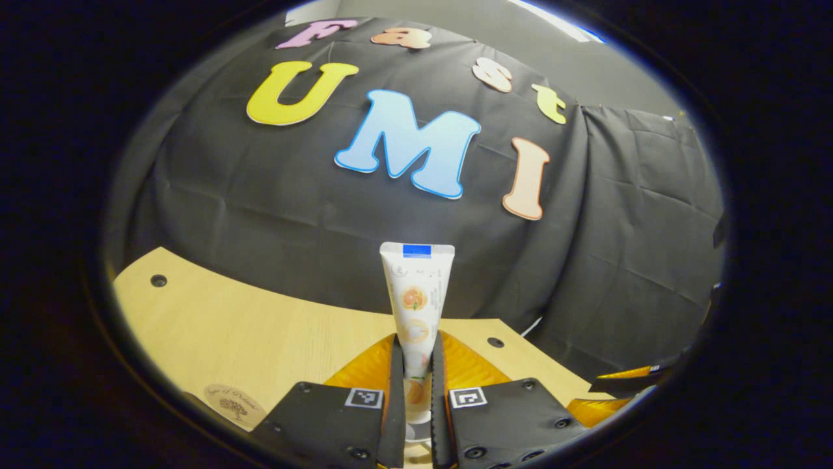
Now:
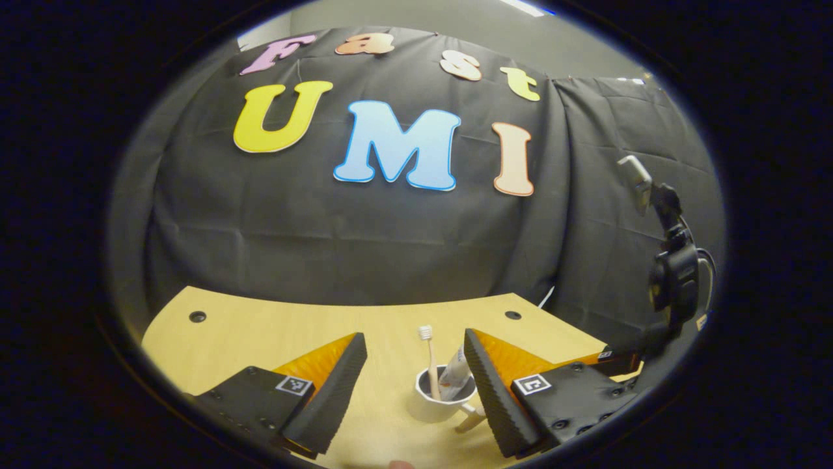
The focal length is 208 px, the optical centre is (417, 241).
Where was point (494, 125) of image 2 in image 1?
[515, 140]
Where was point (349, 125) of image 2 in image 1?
[363, 111]
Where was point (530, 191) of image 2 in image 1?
[538, 216]
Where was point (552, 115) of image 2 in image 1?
[575, 141]
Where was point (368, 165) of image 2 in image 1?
[373, 155]
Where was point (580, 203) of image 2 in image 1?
[585, 235]
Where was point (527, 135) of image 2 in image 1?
[546, 157]
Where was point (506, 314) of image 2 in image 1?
[488, 340]
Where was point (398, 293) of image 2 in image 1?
[375, 299]
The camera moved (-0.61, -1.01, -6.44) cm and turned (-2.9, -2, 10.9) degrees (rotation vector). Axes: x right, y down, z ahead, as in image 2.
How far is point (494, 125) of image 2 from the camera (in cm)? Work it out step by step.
Same point in image 1: (515, 140)
Lens distortion: too large to triangulate
Depth ~ 70.6 cm
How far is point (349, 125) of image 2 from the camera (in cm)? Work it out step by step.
Same point in image 1: (363, 111)
Lens distortion: too large to triangulate
Depth ~ 57.5 cm
